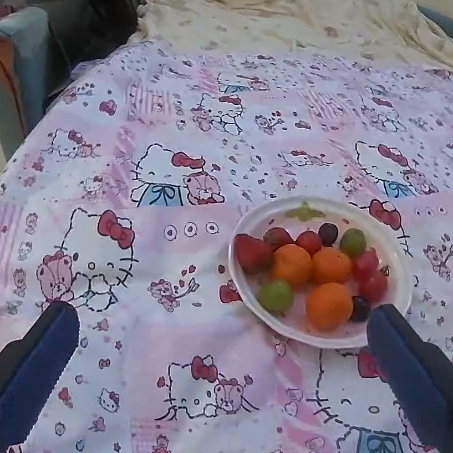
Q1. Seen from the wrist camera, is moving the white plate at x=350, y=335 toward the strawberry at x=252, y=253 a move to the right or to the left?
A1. Left

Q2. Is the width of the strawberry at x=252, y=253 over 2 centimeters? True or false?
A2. True

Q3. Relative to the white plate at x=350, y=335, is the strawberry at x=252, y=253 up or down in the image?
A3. Up

